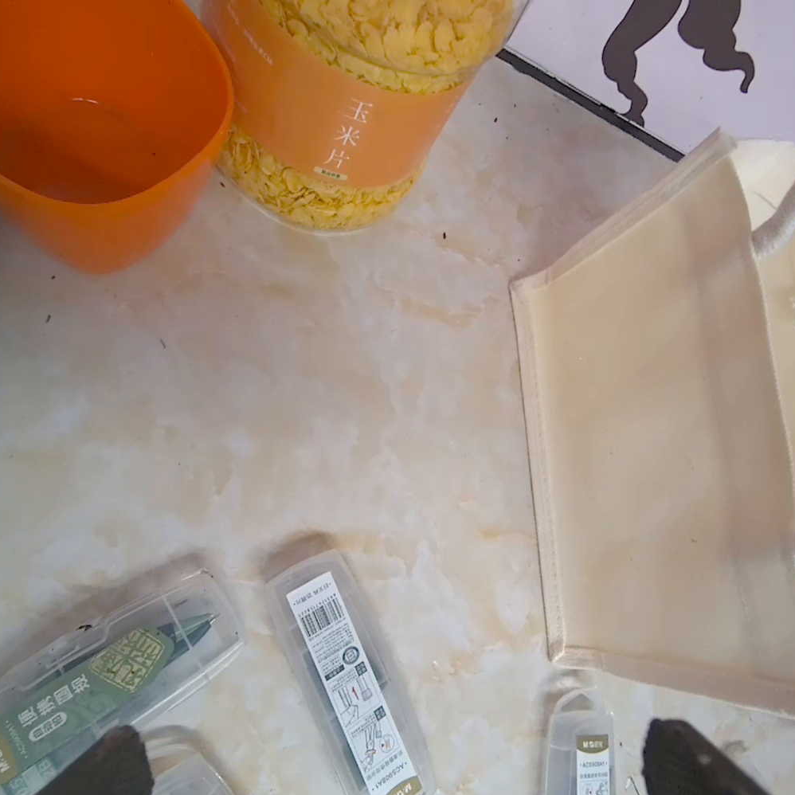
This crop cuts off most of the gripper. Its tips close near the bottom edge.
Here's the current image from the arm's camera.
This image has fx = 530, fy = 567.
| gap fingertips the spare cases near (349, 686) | 6.7 inches. |
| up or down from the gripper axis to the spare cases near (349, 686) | Down. |
